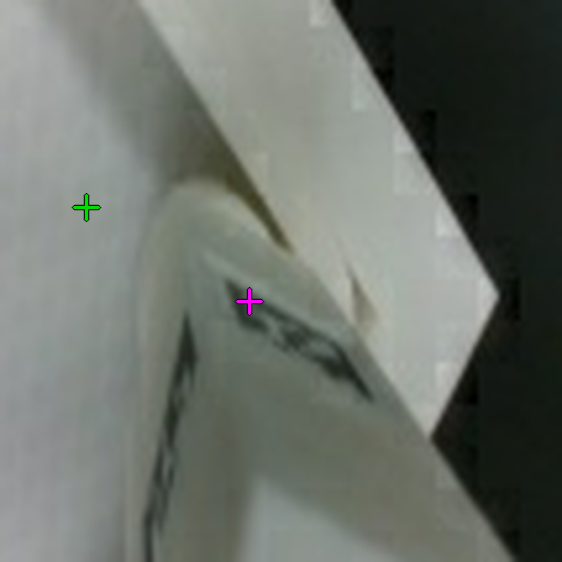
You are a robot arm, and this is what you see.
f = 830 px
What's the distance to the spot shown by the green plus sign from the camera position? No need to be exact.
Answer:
20 cm.
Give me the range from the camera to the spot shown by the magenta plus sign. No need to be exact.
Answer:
12 cm.
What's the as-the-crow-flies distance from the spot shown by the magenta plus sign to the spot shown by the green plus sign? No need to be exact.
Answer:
9 cm.
